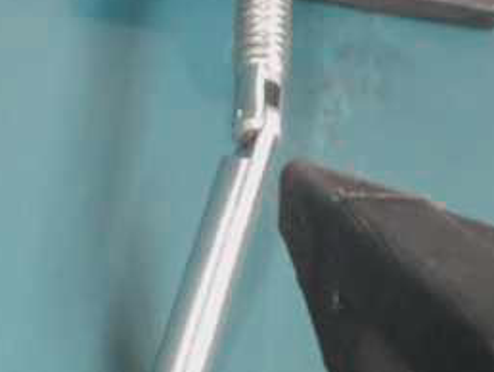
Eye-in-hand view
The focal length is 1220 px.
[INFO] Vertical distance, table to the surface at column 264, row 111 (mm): 44
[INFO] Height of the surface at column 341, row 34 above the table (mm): 0
